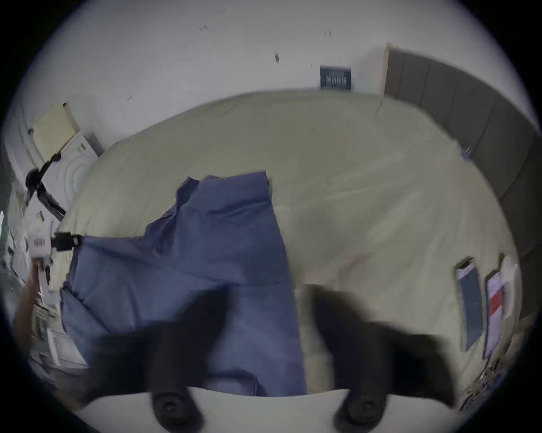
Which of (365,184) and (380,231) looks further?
(365,184)

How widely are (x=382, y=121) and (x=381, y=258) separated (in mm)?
302

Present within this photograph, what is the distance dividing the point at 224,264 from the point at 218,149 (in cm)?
22.9

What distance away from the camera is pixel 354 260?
0.149 m

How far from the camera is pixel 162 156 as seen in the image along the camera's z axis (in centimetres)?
34.1

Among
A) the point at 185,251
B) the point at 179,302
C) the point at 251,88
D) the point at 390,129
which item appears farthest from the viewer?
the point at 251,88

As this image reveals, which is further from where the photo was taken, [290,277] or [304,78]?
[304,78]

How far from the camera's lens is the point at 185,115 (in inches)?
19.81

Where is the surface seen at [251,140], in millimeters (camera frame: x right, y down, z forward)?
(-37, -145, 283)

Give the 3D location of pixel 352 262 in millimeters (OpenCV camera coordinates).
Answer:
(84, 47, 148)

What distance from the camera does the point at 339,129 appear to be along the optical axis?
10.10 inches

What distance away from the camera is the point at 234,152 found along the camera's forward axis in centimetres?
27.2

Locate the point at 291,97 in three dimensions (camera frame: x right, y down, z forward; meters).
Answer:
(0.060, -0.351, 0.384)

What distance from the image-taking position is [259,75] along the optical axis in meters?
0.524

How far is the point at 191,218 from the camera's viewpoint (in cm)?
20.4

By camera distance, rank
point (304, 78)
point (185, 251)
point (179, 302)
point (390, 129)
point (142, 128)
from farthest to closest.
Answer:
1. point (142, 128)
2. point (304, 78)
3. point (390, 129)
4. point (185, 251)
5. point (179, 302)

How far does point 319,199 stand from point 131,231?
330mm

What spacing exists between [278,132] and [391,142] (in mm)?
216

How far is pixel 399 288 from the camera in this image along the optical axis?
12.2 cm

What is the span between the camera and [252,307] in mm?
141

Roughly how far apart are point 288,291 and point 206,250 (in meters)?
0.106

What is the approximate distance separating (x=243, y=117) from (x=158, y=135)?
0.375 m

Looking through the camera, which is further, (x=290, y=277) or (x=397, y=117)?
(x=397, y=117)
